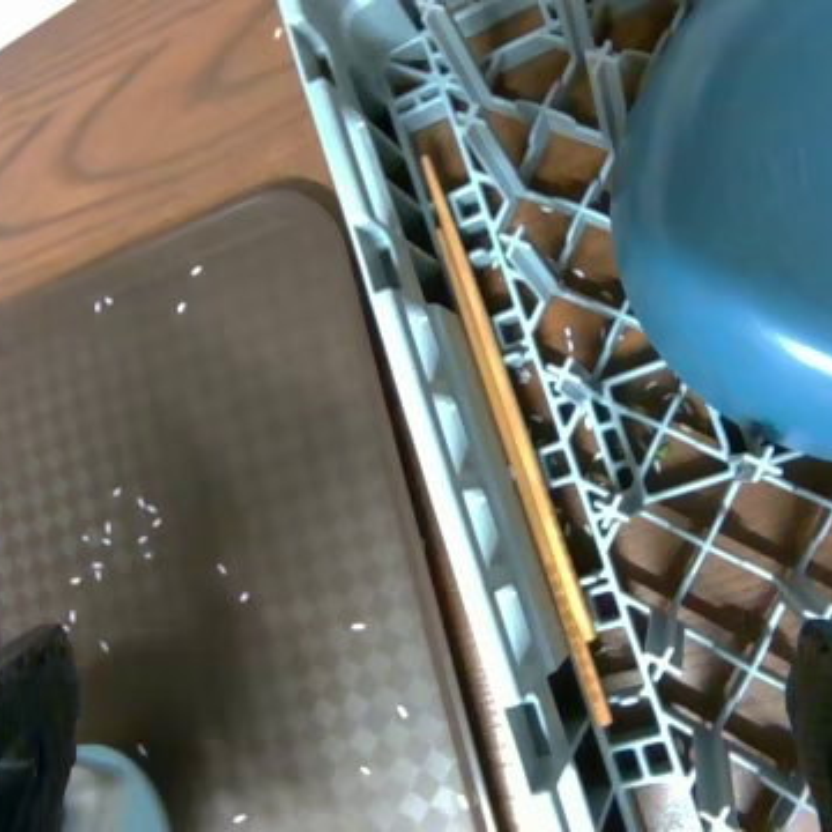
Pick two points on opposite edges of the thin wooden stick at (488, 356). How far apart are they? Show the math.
Real size ≈ 27.4 cm
Edges: (423, 157), (609, 721)
Size in the image = √((609 − 423)² + (721 − 157)²) = 594 px
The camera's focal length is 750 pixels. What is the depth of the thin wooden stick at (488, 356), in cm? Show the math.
Depth = focal length × real size / size in the image = 750 × 27.4 / 594 = 34.6 cm
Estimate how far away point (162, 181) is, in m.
0.448
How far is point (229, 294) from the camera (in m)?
0.421
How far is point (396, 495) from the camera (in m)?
0.380
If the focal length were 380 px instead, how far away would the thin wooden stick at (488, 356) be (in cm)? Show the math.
Depth = focal length × real size / size in the image = 380 × 27.4 / 594 = 17.5 cm
